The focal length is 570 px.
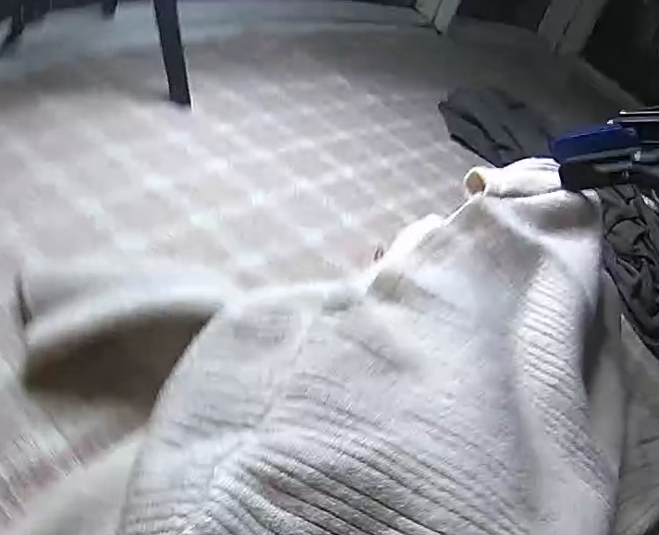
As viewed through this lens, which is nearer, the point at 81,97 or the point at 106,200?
the point at 106,200

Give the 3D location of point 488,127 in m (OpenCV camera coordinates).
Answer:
(0.171, -0.152, 0.577)

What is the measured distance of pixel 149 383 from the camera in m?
0.221

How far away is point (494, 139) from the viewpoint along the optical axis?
56.1 centimetres

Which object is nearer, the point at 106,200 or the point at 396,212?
the point at 106,200

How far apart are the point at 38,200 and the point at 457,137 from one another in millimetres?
393

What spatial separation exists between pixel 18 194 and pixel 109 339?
0.126 m

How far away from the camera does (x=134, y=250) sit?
277 mm

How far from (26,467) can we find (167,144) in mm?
242

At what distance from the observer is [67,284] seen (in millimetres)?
233

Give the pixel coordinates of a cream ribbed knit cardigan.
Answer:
(375, 446)

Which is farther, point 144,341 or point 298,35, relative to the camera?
point 298,35

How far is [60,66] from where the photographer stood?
41.3 cm

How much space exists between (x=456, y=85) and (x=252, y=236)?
1.576 feet

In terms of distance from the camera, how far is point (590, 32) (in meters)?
1.356

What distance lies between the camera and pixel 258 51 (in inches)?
21.33

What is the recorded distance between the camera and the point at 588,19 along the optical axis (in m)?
1.335

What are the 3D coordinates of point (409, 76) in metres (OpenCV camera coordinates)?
(0.102, -0.226, 0.642)
